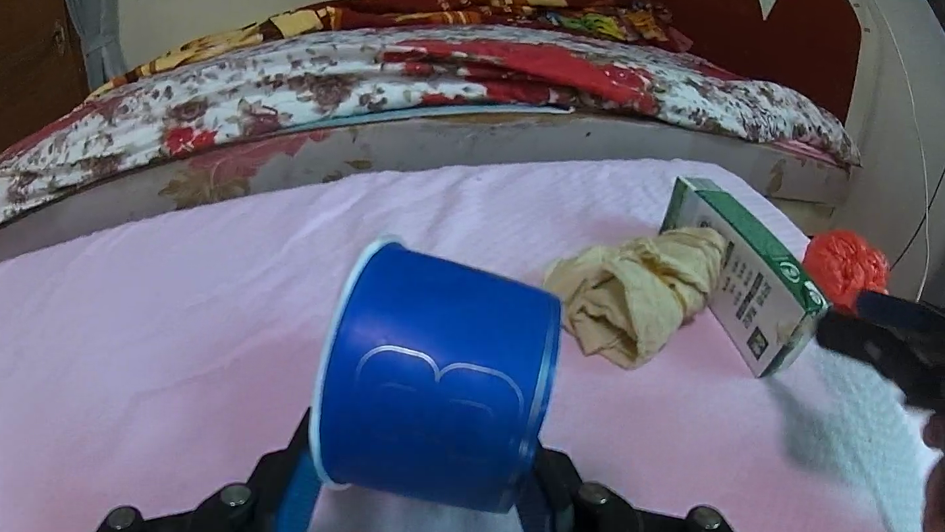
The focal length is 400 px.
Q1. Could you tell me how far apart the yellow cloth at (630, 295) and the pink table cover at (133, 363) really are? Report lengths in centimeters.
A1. 25.6 cm

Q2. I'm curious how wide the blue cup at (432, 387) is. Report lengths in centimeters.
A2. 5.4 cm

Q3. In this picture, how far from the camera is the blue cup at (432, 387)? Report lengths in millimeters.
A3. 90 mm

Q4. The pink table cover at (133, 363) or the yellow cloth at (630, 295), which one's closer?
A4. the yellow cloth

